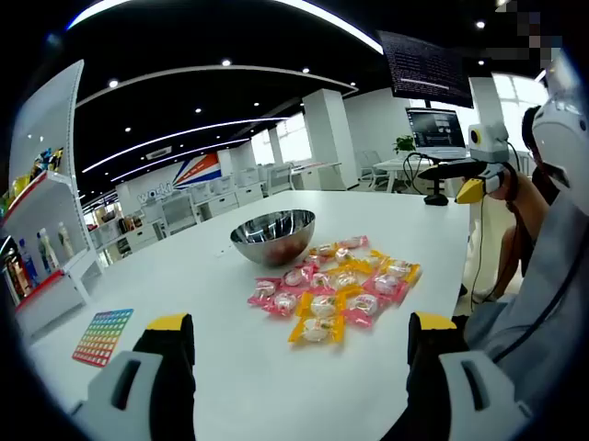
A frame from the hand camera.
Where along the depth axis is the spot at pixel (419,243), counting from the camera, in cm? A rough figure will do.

39

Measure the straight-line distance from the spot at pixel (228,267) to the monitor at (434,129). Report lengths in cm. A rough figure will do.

110

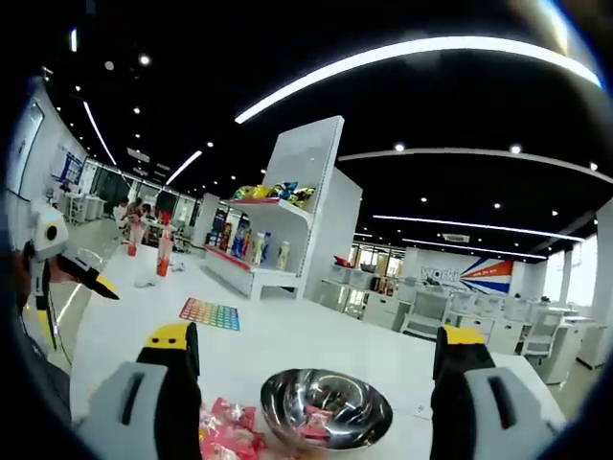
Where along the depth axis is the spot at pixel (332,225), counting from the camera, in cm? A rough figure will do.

330

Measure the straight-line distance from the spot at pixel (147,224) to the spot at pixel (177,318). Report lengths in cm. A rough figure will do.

565

